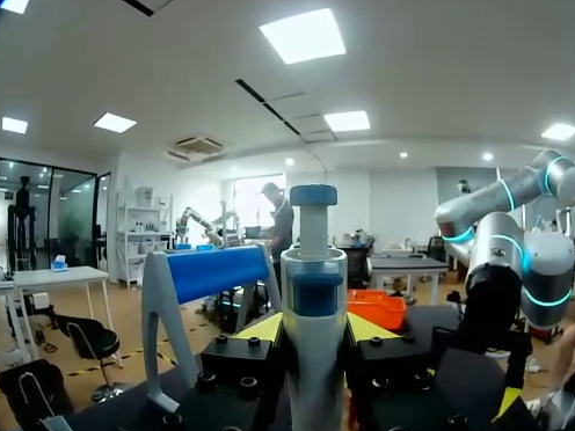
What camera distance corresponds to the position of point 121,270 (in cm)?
382.8

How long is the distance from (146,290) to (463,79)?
2.991 meters

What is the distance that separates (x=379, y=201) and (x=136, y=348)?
5.107 metres

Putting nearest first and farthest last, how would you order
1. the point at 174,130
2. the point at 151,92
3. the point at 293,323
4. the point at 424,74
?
the point at 293,323 < the point at 424,74 < the point at 151,92 < the point at 174,130

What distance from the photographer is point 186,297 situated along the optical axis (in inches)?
11.78

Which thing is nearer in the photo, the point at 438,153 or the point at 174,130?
the point at 174,130

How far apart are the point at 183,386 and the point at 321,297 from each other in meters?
0.471

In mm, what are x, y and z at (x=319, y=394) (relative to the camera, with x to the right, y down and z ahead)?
(11, 72, 79)

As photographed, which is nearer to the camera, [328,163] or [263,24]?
[263,24]

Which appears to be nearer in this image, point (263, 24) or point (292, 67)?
point (263, 24)

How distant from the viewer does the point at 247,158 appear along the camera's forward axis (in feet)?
15.793

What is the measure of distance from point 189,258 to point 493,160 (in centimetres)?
579.4

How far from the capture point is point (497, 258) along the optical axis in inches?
9.63

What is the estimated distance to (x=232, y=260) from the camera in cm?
42.4

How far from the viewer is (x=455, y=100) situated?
7.458 feet

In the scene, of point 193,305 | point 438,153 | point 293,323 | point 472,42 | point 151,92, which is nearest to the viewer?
point 293,323

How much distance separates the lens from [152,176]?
4671 mm

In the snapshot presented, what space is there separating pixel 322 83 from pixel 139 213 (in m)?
4.037

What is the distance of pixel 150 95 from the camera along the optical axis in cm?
241.3

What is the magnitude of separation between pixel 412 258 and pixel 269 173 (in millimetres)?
4341

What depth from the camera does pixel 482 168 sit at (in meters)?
4.398

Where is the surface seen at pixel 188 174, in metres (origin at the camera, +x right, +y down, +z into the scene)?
(-2.430, -1.006, 5.617)

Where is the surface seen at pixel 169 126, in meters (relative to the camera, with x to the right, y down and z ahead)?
(-1.856, -1.377, 3.350)
